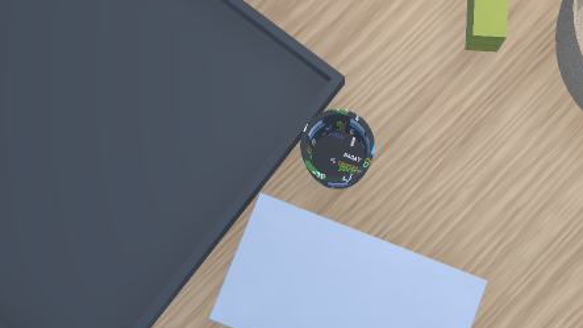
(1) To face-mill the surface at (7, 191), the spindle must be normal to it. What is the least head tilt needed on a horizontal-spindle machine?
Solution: About 90°
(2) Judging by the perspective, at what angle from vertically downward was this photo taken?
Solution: About 12°
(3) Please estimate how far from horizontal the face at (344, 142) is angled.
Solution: About 0°
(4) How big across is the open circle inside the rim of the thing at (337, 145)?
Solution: About 4.6 cm
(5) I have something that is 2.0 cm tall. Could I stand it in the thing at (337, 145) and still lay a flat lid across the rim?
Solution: Yes
